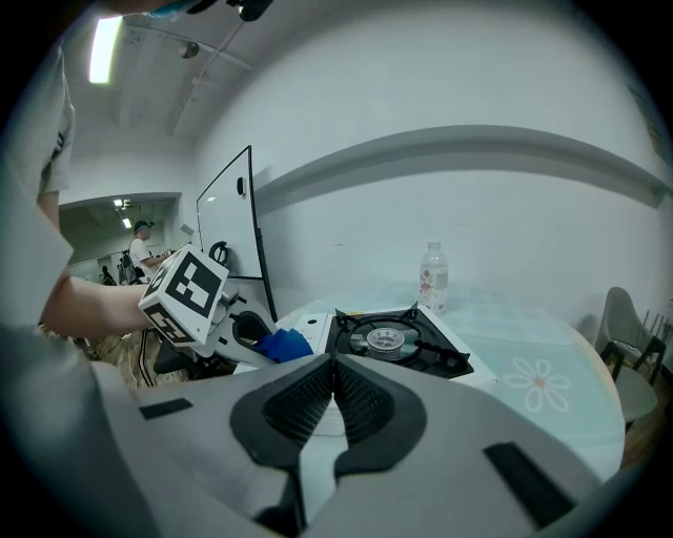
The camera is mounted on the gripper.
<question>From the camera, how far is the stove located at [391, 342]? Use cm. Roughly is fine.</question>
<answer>It's 26 cm away.</answer>
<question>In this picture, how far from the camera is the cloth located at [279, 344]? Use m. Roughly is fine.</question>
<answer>It's about 0.20 m away.</answer>
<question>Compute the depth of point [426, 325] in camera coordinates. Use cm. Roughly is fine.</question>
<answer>The camera is 28 cm from point [426, 325].</answer>
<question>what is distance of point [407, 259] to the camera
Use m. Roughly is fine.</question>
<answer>Estimated at 0.82 m.</answer>
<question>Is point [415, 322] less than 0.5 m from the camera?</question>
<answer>yes</answer>
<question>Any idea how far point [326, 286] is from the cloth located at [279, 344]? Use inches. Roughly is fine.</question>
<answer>Close to 36 in.</answer>
